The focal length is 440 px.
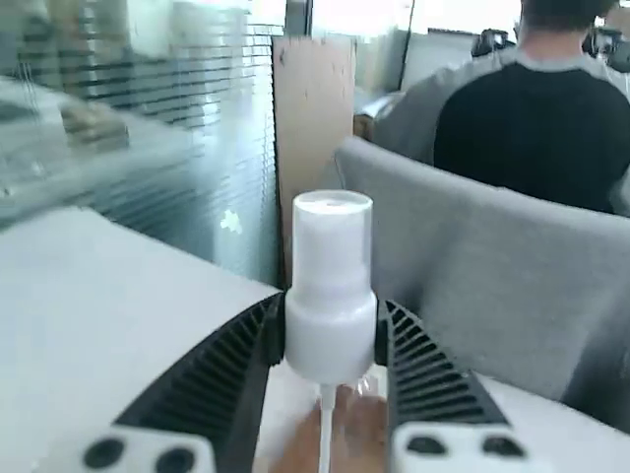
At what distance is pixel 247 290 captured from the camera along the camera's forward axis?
0.598 meters

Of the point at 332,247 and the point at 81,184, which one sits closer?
the point at 332,247

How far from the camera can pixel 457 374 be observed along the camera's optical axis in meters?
0.097

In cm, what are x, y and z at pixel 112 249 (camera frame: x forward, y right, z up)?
(64.4, -30.4, -1.9)

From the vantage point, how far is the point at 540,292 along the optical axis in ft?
1.596

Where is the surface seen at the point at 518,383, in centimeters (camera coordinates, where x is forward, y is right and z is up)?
(52.7, 23.1, -17.4)

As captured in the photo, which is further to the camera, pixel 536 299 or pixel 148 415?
pixel 536 299

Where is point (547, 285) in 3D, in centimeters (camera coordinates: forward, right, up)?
(48.2, 24.3, -5.2)

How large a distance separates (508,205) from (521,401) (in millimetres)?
228

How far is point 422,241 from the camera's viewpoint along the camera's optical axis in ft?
1.736

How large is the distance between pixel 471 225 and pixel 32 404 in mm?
471

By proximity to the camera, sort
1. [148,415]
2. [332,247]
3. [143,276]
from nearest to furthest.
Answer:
[148,415]
[332,247]
[143,276]

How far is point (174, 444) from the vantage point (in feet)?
0.242

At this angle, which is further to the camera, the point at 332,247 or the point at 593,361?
the point at 593,361

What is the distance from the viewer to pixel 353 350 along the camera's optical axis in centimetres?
12.5

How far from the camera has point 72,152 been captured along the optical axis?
79.7cm

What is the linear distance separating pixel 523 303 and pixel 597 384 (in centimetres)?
13.8

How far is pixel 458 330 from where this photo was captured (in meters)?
0.533

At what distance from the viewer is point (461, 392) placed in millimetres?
91

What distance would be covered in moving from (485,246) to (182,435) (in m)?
0.464

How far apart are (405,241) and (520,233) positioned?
12.9cm

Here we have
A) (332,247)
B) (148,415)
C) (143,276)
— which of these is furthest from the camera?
(143,276)

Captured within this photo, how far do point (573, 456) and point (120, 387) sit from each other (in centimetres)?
46.6
